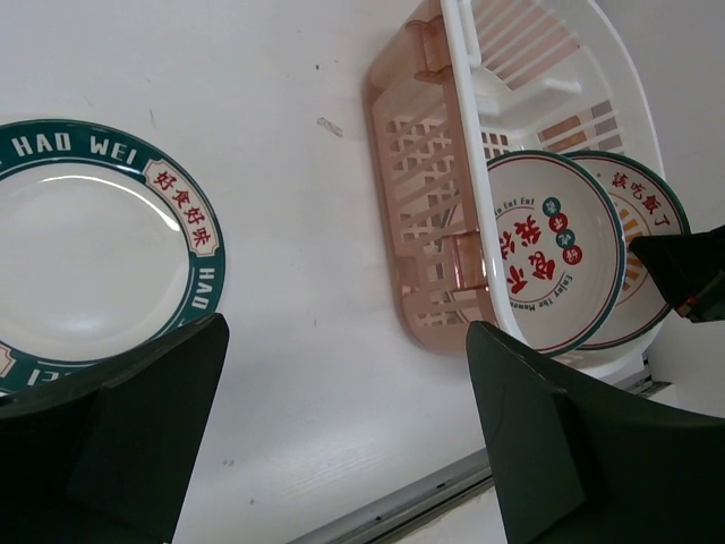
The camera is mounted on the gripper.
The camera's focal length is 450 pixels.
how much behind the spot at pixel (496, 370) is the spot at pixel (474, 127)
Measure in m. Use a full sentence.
The distance from the camera to the spot at pixel (474, 127) minus the distance to the spot at pixel (496, 370) comes out to 0.225 m.
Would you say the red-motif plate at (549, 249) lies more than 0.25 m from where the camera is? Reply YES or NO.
YES
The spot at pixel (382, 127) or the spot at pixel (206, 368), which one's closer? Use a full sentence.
Of the two, the spot at pixel (206, 368) and the spot at pixel (382, 127), the one nearest the camera is the spot at pixel (206, 368).
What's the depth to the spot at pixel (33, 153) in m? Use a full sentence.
The estimated depth of the spot at pixel (33, 153) from the camera is 0.310 m.
